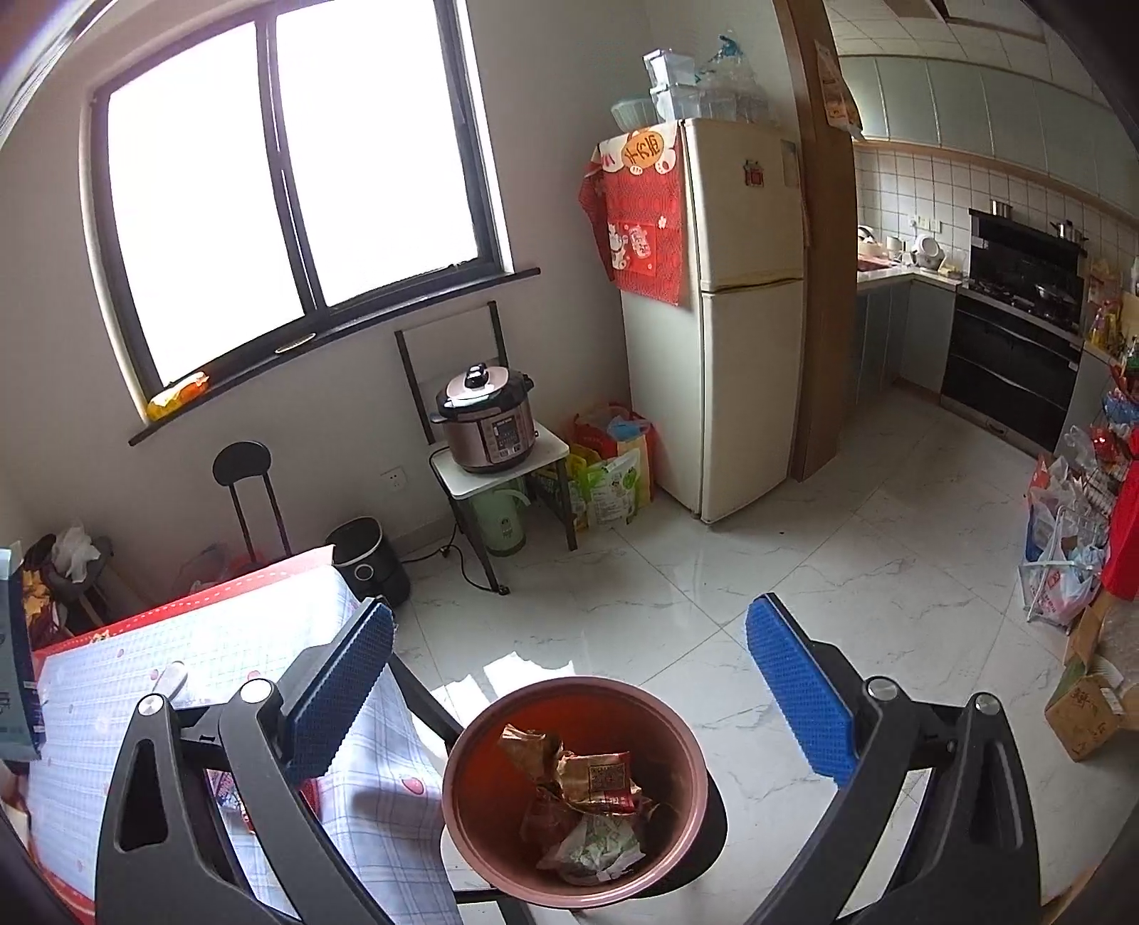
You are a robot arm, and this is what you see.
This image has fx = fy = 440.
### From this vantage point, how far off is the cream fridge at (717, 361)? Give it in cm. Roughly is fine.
About 121 cm.

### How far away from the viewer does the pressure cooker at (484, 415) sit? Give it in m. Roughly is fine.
About 1.19 m.

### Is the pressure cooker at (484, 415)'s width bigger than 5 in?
Yes.

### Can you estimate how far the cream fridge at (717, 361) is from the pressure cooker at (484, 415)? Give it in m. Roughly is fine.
About 0.69 m.

